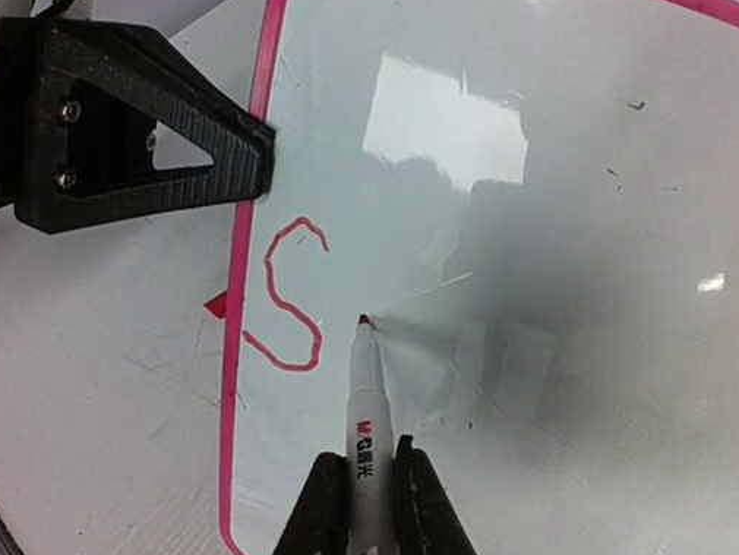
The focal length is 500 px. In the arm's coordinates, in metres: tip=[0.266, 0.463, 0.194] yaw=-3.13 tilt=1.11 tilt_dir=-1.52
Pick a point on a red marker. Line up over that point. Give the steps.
Red marker: at (368, 401)
Spot straight below the gripper: (402, 518)
Gap right in the image ≈ -0.002 m
Gap up in the image ≈ 0.015 m
Image right, in the arm's axes = (cos(yaw), sin(yaw)) = (cos(-3.13), sin(-3.13)) = (-1.000, -0.012)
Image up, in the arm's axes = (-sin(yaw), cos(yaw)) = (0.012, -1.000)
Move = gap right × image right + gap up × image up = -0.002 × (-1.000, -0.012) + 0.015 × (0.012, -1.000) = (0.002, -0.015) m
Goal = tip + move = (0.266, 0.463) + (0.002, -0.015) = (0.268, 0.448) m
Length of the move = √(0.002² + (-0.015)²) = 0.015 m
Already lined up (within 0.02 m)? 0.015 < 0.02, so yes
